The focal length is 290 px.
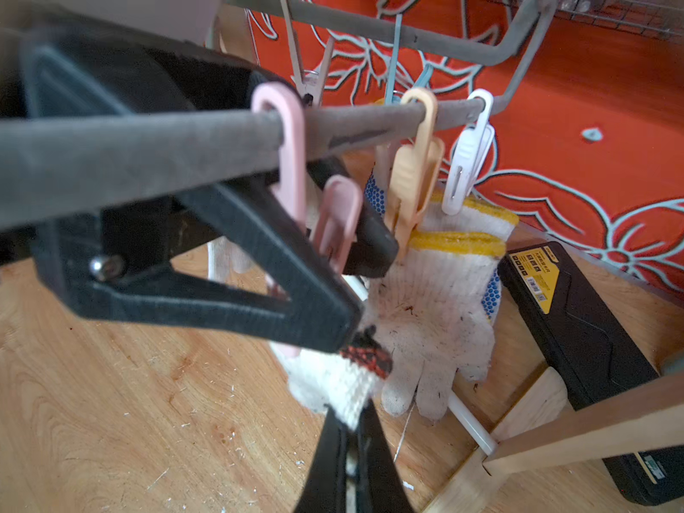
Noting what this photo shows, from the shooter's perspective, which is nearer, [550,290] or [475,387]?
[475,387]

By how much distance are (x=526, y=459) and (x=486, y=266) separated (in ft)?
0.443

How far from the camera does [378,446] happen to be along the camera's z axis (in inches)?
2.84

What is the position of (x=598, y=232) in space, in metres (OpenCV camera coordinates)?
(0.357, -0.032, 0.386)

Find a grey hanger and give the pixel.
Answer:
[127,146]

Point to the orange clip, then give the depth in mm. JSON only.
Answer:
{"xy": [412, 178], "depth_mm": 129}

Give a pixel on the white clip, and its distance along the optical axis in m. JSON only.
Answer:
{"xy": [469, 160], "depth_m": 0.166}

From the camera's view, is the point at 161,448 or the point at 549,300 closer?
the point at 161,448

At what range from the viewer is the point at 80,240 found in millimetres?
67

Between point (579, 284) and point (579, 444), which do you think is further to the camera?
point (579, 284)

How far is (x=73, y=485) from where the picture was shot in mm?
285

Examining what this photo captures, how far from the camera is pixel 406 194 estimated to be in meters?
0.135

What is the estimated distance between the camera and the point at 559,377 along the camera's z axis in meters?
0.300

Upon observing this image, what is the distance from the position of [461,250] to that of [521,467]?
6.60 inches

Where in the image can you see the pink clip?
[336, 222]

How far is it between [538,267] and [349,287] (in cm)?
37.8

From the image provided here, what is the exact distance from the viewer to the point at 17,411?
0.322 metres

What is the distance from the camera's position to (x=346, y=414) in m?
0.083

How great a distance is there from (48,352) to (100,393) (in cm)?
9.4

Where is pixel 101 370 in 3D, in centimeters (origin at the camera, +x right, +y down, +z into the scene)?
(-27.5, 12.2, 34.1)

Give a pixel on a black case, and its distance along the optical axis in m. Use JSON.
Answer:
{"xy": [593, 346], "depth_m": 0.303}

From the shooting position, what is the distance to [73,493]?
28.3 centimetres
